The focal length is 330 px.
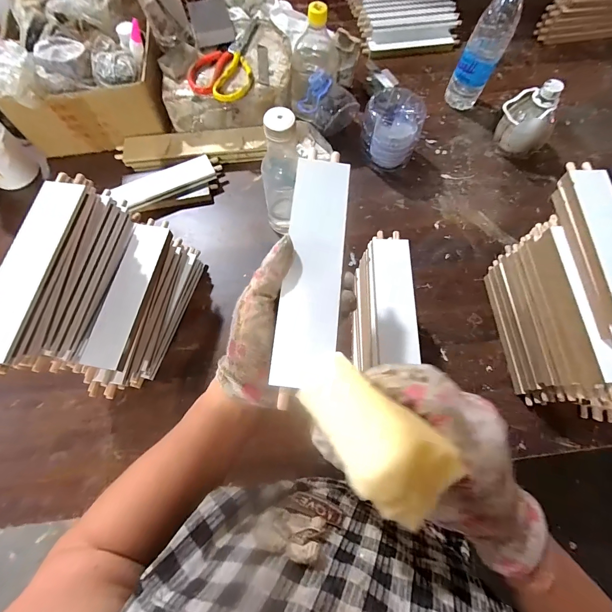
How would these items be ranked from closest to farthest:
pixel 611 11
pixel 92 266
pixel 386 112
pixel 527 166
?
pixel 92 266
pixel 386 112
pixel 527 166
pixel 611 11

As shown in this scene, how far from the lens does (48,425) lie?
46.5cm

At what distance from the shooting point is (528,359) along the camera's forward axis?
18.10 inches

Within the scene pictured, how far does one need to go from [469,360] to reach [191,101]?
2.069ft

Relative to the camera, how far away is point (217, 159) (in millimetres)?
612

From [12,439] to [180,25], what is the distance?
0.70 m

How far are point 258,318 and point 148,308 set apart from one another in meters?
0.25

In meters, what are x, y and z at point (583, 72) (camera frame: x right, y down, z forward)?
(0.605, -0.510, 0.715)

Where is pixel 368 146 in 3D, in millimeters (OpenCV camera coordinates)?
(119, -303, 624)

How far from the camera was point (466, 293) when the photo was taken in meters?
0.54

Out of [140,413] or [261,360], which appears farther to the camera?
[140,413]

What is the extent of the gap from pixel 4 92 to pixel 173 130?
24.1 cm

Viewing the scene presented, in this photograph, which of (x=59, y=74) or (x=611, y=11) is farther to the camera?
(x=611, y=11)

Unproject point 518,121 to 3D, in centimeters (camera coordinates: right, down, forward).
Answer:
(38.7, -33.6, 59.8)

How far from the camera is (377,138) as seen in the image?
1.941 feet

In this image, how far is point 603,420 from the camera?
46.0 cm

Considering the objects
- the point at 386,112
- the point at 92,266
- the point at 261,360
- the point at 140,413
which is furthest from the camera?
the point at 386,112

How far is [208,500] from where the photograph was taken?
0.797 ft

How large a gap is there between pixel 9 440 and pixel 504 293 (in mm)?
752

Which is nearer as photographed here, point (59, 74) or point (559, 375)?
point (559, 375)

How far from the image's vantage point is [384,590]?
0.20 m

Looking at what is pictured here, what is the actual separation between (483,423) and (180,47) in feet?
2.35

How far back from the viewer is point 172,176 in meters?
0.58
